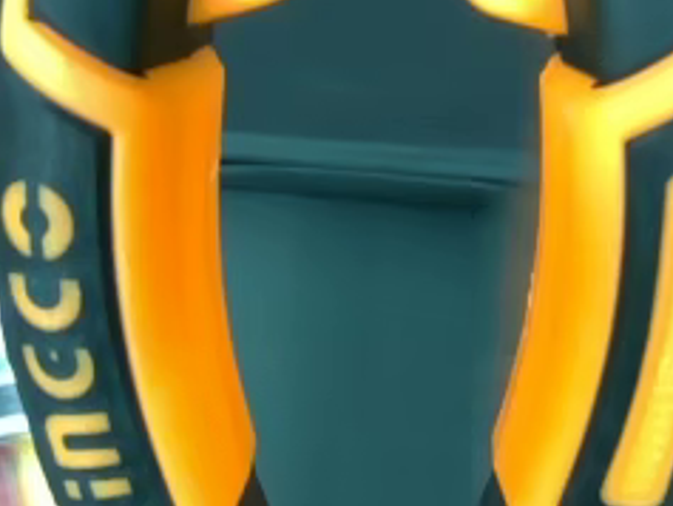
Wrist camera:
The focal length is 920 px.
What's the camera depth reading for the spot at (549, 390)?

6.5 centimetres

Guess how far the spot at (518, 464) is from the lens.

6.6 centimetres

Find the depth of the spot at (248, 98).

21.5 centimetres

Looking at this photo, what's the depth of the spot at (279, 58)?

21.9 centimetres

